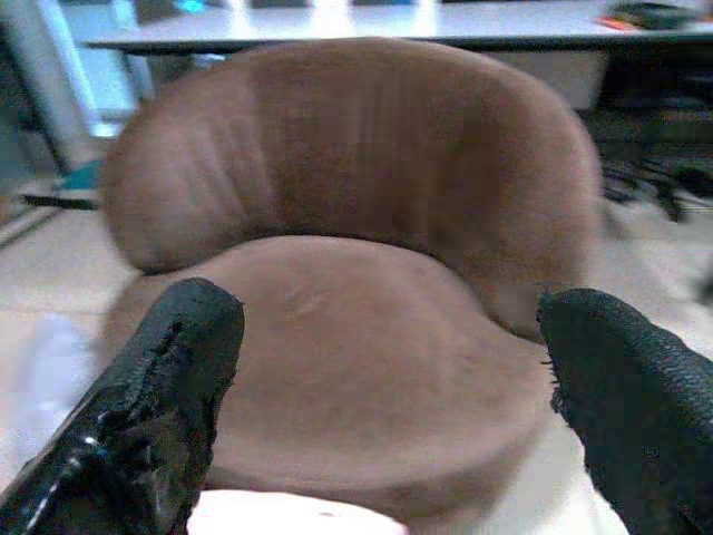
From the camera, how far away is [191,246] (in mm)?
871

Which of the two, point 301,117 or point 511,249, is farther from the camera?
point 301,117

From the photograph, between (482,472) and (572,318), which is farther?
(482,472)

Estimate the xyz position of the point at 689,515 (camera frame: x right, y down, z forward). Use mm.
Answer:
(44, 33, 61)

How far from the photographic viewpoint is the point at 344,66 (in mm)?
874

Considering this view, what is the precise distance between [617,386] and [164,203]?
0.858 meters

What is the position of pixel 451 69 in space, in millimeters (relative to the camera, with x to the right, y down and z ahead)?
(168, -352, 818)

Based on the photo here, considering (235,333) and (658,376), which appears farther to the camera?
(235,333)

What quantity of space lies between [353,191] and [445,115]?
223mm

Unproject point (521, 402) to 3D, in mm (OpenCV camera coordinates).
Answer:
(224, 192, 622)

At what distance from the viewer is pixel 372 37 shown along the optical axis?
0.900 meters

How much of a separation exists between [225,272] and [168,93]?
36.4 cm

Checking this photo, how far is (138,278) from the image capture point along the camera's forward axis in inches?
34.23

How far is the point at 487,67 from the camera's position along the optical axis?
801 millimetres

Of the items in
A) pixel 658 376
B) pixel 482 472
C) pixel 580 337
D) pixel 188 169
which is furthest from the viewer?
pixel 188 169

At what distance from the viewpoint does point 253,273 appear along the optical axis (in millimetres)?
822

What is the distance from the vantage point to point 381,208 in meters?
0.895

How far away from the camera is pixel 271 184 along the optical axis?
91.7cm

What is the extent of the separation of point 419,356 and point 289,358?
0.611 feet

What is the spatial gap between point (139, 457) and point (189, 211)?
856 millimetres

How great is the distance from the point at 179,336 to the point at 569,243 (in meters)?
0.631

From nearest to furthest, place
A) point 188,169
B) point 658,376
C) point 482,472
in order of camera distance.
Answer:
1. point 658,376
2. point 482,472
3. point 188,169

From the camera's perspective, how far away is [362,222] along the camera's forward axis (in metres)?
0.917
